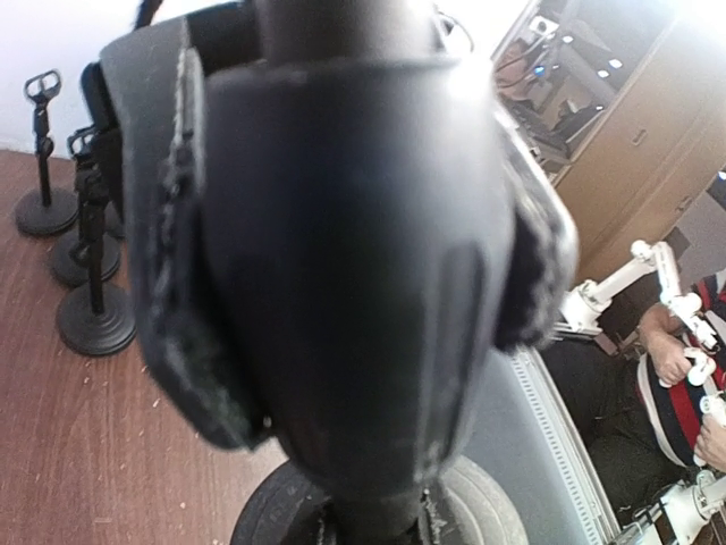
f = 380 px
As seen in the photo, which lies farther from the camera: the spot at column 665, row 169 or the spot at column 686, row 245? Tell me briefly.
Farther: the spot at column 686, row 245
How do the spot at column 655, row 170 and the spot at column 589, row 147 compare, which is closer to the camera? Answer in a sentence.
The spot at column 655, row 170 is the nearer one.
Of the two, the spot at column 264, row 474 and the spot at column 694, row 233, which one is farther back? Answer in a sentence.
The spot at column 694, row 233 is further.
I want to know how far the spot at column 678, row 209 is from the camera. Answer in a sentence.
That's 2.17 metres.
